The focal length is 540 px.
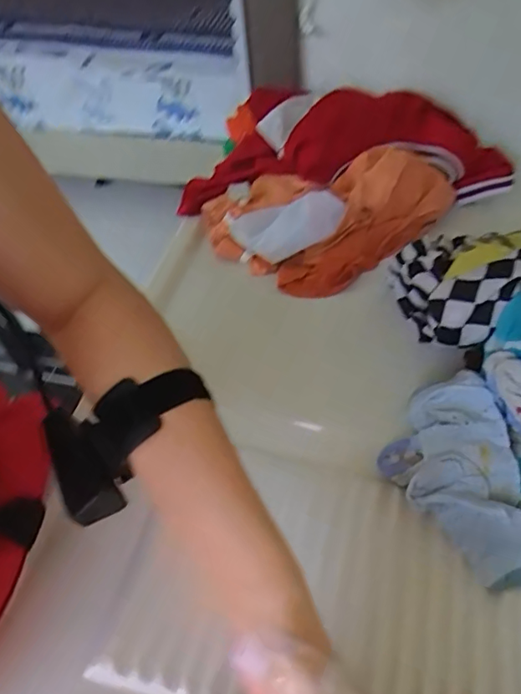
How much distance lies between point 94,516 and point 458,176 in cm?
60.7

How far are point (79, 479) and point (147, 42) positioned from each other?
266.7cm

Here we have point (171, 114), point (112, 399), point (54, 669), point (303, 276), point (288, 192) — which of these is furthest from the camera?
point (171, 114)

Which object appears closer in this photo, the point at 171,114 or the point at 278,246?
the point at 278,246

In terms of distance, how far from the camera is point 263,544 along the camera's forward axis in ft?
0.86

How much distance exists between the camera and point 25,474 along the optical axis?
1.328ft

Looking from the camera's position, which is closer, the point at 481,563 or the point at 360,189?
the point at 481,563

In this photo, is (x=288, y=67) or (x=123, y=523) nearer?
(x=123, y=523)

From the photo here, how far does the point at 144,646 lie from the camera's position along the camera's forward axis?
36.2cm

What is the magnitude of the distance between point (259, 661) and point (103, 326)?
0.627ft

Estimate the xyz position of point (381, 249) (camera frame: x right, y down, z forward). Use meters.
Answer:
(0.145, -0.116, 0.644)

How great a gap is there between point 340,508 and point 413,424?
0.314ft

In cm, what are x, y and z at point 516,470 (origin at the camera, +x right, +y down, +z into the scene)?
(19.4, 9.4, 39.8)

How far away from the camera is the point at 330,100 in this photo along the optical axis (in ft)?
2.36

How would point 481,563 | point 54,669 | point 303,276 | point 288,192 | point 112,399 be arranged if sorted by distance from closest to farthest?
point 112,399, point 54,669, point 481,563, point 303,276, point 288,192

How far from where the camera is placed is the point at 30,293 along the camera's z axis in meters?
0.30

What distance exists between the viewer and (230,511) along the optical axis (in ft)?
0.90

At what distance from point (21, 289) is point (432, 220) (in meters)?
0.52

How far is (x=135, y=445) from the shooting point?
0.982ft

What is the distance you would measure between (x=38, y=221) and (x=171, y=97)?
2303mm

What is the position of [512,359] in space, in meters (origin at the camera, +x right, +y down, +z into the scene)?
(0.197, 0.010, 0.416)

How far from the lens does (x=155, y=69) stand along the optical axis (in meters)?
2.35

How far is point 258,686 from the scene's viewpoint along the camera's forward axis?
0.25 meters
